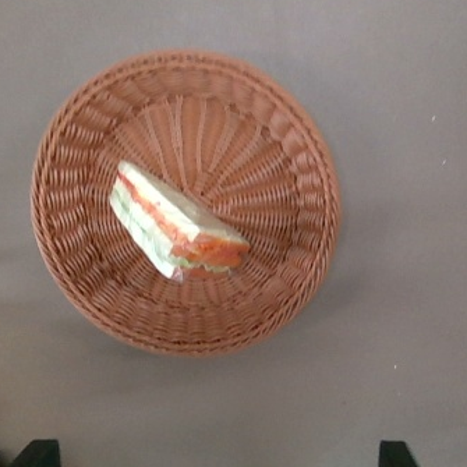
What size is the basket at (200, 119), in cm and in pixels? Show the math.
Physical size ≈ 29.2 cm
Edges: (75, 93), (296, 313)
Size in the image = √((296 − 75)² + (313 − 93)²) = 312 px
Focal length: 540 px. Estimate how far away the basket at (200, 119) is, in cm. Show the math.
Depth = focal length × physical size / size in the image = 540 × 29.2 / 312 = 50.5 cm
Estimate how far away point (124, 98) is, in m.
0.512
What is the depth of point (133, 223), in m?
0.511
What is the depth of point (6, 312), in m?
0.602
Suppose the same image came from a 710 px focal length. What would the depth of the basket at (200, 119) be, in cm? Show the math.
Depth = focal length × physical size / size in the image = 710 × 29.2 / 312 = 66.4 cm
